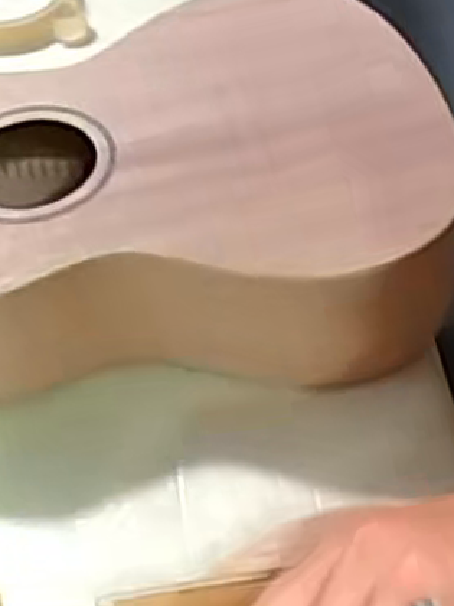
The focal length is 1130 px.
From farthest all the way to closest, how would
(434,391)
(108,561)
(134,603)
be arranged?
(434,391) > (108,561) > (134,603)

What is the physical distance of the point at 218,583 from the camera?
0.360 m

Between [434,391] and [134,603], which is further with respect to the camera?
[434,391]

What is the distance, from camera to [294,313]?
0.466 m

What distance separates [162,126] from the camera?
20.07 inches

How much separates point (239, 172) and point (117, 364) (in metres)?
0.100

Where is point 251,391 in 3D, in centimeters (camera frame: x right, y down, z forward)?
(1.1, 3.9, 50.2)

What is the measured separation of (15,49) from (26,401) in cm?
26.0

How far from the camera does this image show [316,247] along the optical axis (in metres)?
0.458

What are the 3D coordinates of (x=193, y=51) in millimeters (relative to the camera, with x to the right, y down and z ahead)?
(-16, -122, 544)

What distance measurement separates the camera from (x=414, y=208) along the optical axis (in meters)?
0.467

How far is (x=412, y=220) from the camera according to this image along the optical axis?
0.463 metres

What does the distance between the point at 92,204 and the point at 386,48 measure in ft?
0.547

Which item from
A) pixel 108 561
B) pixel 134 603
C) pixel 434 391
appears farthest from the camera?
pixel 434 391

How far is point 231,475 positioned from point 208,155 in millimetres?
140

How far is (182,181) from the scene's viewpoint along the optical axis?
48.8 cm

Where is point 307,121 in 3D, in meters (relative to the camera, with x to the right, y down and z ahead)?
(0.037, -0.082, 0.507)

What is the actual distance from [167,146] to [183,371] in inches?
3.95

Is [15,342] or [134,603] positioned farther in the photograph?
[15,342]

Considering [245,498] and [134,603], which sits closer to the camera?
[134,603]

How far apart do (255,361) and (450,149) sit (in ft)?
0.408

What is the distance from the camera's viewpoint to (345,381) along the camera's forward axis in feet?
1.629

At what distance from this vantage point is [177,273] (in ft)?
1.533
